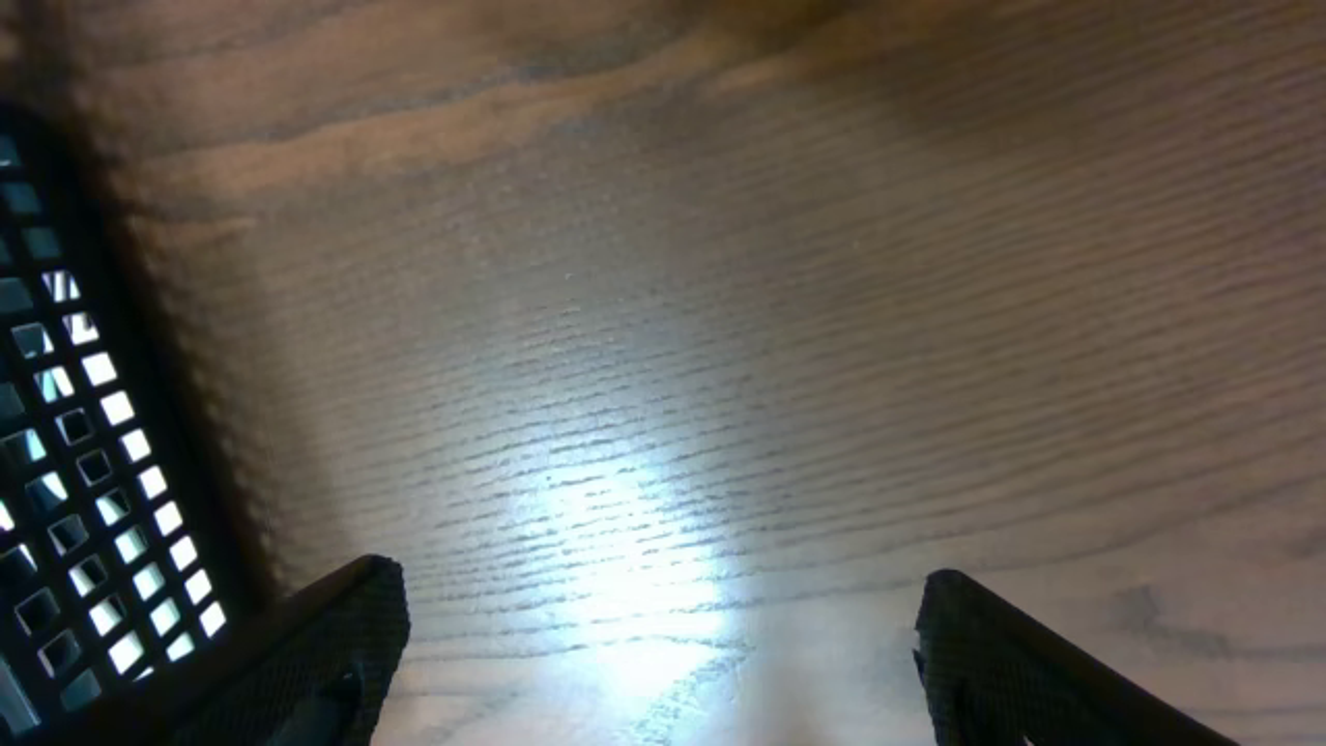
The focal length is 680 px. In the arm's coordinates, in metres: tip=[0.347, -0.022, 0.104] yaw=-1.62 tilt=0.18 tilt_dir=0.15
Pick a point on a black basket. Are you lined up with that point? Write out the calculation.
Black basket: pixel (127, 581)
Spot straight below the gripper: (672, 388)
Error right in the image ≈ -0.149 m
Error up in the image ≈ -0.046 m
Image right, in the arm's axes = (cos(yaw), sin(yaw)) = (cos(-1.62), sin(-1.62)) = (-0.049, -0.999)
Image up, in the arm's axes = (-sin(yaw), cos(yaw)) = (0.999, -0.049)
Move = error right × image right + error up × image up = -0.149 × (-0.049, -0.999) + (-0.046) × (0.999, -0.049) = (-0.039, 0.151) m
Goal = tip + move = (0.347, -0.022) + (-0.039, 0.151) = (0.308, 0.129) m
Length of the move = √((-0.039)² + 0.151²) = 0.156 m
Lined up (within 0.02 m)? 0.156 ≥ 0.02, so no
